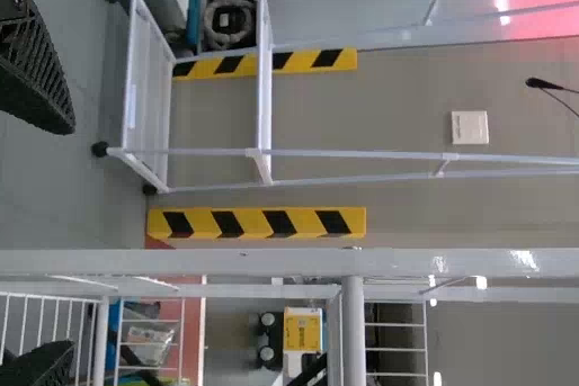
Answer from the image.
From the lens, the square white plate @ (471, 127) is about 1.52 meters away.
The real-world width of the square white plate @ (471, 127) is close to 0.13 meters.
